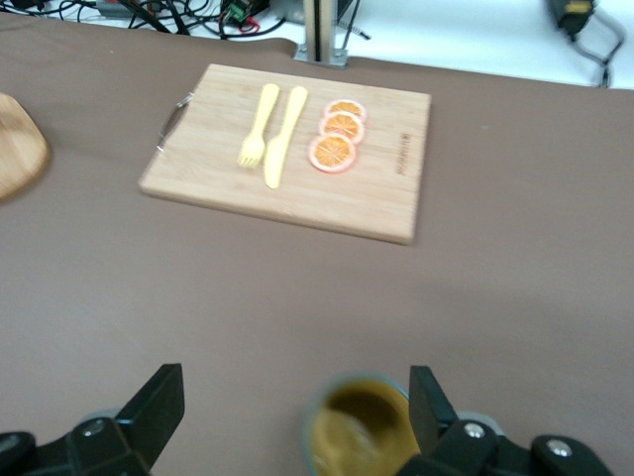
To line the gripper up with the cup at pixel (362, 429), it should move 4.0 cm to the right and 7.9 cm down.
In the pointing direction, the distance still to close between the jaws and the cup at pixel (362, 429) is 9.9 cm.
